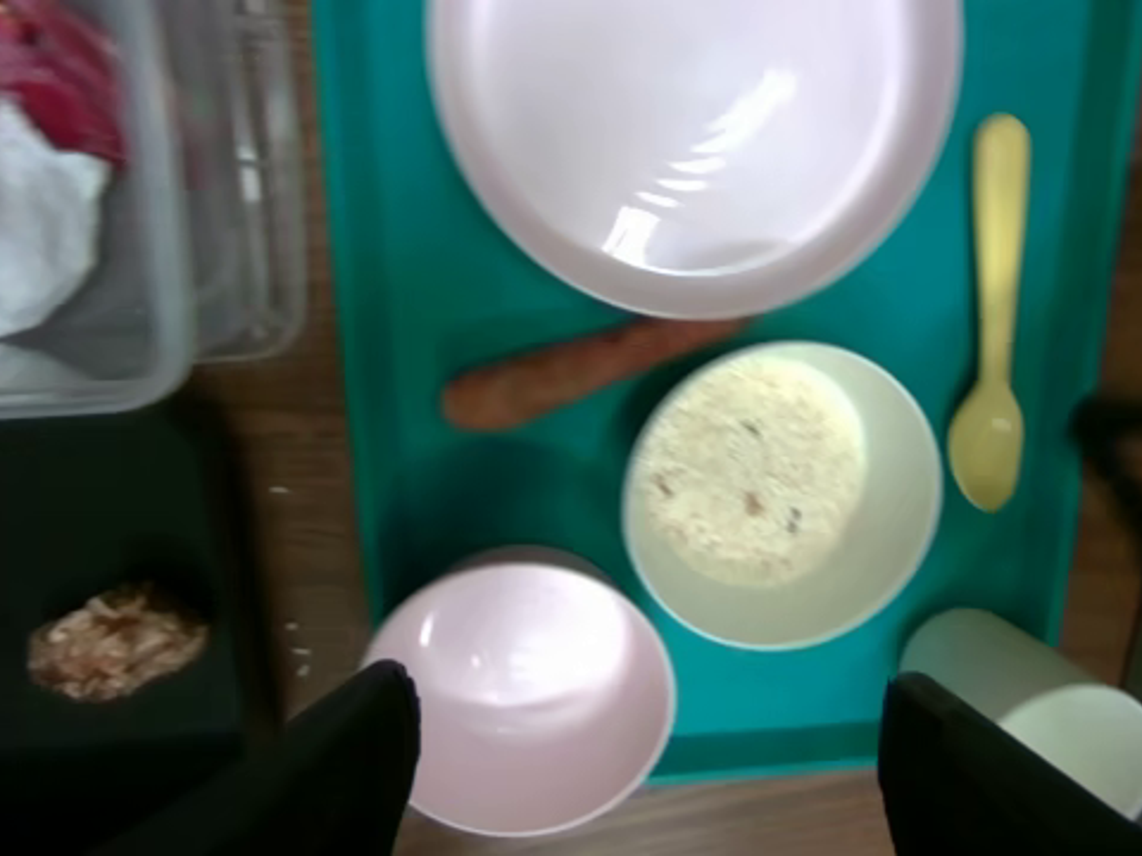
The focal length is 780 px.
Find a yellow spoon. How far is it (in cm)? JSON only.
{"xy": [986, 443], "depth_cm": 32.7}
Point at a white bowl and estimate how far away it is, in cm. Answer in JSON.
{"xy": [700, 139], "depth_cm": 29.1}
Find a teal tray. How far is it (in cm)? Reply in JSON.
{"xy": [450, 300], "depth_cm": 29.9}
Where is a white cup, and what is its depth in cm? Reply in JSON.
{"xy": [1086, 726], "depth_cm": 28.8}
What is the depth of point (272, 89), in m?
0.271
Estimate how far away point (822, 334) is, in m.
0.318
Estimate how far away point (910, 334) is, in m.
0.323
